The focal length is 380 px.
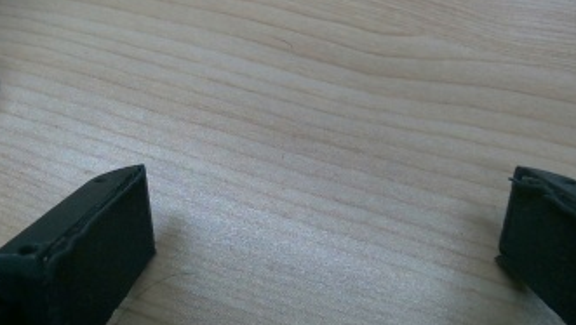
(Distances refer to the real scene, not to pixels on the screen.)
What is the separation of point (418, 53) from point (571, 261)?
0.08 meters

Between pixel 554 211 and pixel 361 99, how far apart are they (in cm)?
6.3

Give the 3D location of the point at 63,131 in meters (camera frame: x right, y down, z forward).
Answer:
(-0.068, -0.010, 0.115)

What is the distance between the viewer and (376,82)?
0.12m

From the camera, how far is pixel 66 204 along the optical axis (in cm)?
6.9

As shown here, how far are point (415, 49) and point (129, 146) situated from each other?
98 mm

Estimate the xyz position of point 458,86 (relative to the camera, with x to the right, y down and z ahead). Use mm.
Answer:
(55, -25, 121)

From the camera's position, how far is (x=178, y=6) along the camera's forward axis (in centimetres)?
13.8

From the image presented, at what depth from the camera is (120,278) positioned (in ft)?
0.24

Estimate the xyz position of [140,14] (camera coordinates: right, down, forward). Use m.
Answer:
(-0.054, -0.054, 0.136)

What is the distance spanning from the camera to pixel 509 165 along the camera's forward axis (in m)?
0.11

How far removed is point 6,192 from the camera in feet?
0.35

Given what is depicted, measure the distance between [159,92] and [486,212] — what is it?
103 mm

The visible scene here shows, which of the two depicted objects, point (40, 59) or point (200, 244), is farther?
point (40, 59)

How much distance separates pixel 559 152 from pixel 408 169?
0.151ft

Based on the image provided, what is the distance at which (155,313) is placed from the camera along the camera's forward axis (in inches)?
3.62

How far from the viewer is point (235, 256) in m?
0.10

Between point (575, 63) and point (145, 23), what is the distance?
14.8 centimetres

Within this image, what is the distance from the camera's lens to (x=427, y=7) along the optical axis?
0.446ft

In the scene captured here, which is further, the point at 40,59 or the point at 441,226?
the point at 40,59
